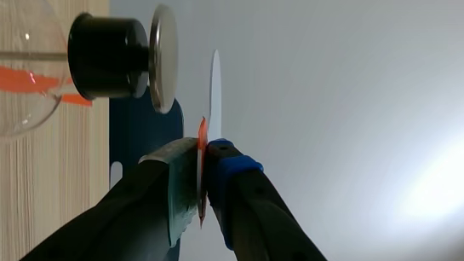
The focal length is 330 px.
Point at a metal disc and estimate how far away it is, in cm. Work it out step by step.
Location: (163, 44)
Edge pixels: (163, 5), (163, 113)
Size in the image = 113 - 5 = 108 px
Physical size ≈ 4.5 cm
Depth = focal length · physical size / size in the image = 330 · 4.5 / 108 = 13.8 cm
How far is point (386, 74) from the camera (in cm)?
120.1
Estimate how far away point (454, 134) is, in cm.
140.4
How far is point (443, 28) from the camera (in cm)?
109.7
